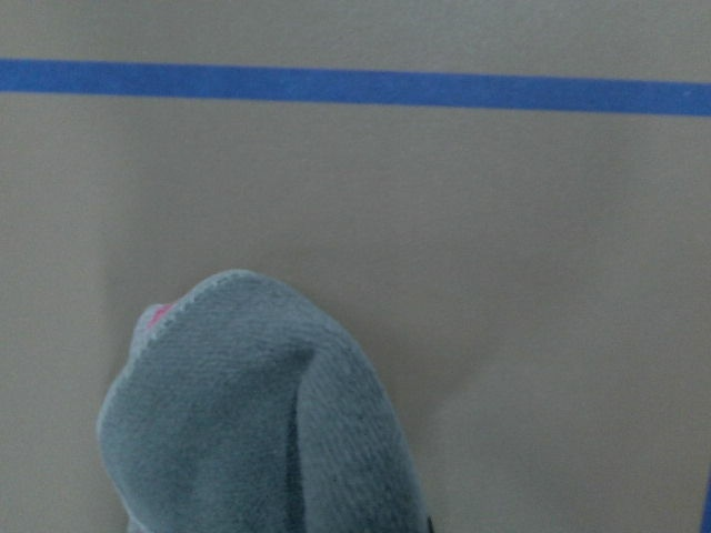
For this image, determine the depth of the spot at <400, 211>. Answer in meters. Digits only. 0.168
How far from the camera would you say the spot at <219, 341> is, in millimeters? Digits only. 156
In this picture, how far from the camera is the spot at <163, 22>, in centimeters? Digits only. 16.0
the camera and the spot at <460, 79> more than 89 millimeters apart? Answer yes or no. Yes
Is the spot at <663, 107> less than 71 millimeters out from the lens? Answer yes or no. No
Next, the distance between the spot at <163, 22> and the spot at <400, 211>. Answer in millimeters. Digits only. 95
